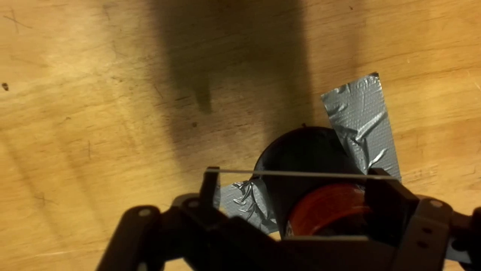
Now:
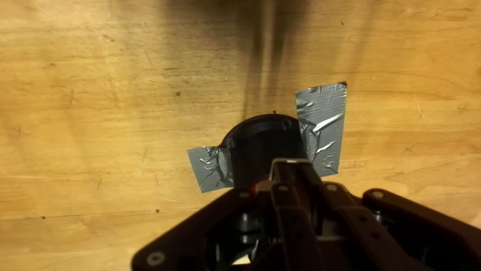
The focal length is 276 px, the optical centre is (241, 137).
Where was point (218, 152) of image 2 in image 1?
[251, 186]
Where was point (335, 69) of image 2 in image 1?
[358, 60]
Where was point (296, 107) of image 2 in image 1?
[327, 114]
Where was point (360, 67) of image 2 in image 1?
[387, 52]
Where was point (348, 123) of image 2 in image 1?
[396, 121]
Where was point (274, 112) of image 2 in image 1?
[303, 125]
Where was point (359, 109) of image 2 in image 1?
[403, 101]
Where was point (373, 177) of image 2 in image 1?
[452, 189]
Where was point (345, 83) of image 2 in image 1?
[376, 74]
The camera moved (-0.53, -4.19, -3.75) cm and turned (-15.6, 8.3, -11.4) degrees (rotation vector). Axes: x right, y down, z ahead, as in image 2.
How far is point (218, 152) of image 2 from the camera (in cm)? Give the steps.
Match in image 1: (251, 186)
Lens distortion: small
Corrected for the turn = (251, 186) rotated by (15.6, -8.3, 11.4) degrees = (209, 108)
Parallax in y = 108 - 152 = -44 px
Pixels from centre = 108 - 137 = -29 px
Depth = (focal length * move down - pixels from centre * move ahead) / parallax = (276 * (-4.19) - (-29) * (-3.75)) / (-44) = (-1156.44 - 108.75) / (-44) = -1265.19 / (-44) = 28.8 cm
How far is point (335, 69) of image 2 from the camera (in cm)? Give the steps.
Match in image 1: (358, 60)
Lens distortion: small
Corrected for the turn = (358, 60) rotated by (15.6, -8.3, 11.4) degrees = (344, 1)
Parallax in y = 1 - 69 = -68 px
Pixels from centre = 1 - 137 = -136 px
Depth = (focal length * move down - pixels from centre * move ahead) / parallax = (276 * (-4.19) - (-136) * (-3.75)) / (-68) = (-1156.44 - 510) / (-68) = -1666.44 / (-68) = 24.5 cm
